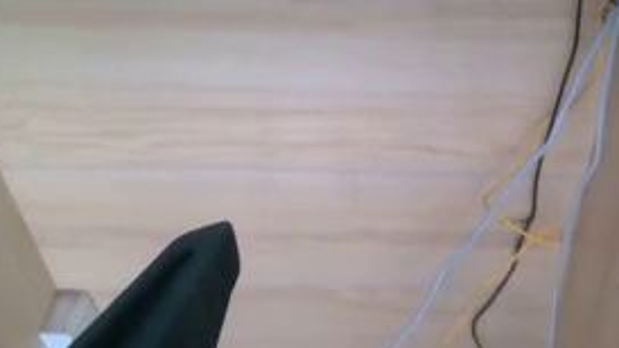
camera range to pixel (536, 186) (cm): 97.3
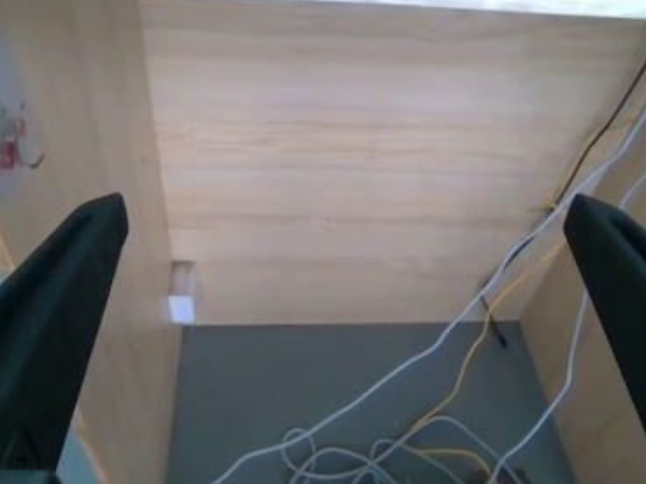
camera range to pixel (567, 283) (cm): 113.1
